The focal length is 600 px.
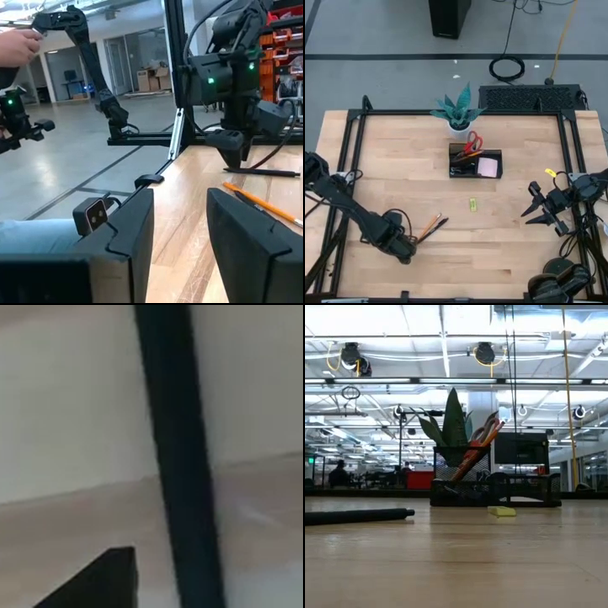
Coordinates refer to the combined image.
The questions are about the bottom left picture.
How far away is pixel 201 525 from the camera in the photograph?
0.131 metres

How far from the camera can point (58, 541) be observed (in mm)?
143

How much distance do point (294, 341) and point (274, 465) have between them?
0.027 m

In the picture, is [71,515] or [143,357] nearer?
[143,357]

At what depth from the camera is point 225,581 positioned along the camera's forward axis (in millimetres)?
142

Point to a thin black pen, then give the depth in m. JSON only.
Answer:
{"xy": [169, 397], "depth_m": 0.120}

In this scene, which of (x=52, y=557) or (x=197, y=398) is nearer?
(x=197, y=398)

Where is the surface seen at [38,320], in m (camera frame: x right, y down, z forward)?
(-0.023, -0.027, 0.122)

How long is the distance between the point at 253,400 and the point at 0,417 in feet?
0.178

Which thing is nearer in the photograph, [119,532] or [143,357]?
[143,357]

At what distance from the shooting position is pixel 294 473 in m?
0.128

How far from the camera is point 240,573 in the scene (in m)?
0.140

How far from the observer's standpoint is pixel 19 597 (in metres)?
0.151

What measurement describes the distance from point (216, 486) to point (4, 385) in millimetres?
50

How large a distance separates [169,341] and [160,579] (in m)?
0.058

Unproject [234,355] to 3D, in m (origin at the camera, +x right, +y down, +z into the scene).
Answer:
(0.017, -0.020, 0.120)

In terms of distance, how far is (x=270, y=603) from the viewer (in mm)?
143

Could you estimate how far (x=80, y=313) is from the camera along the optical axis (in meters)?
0.120
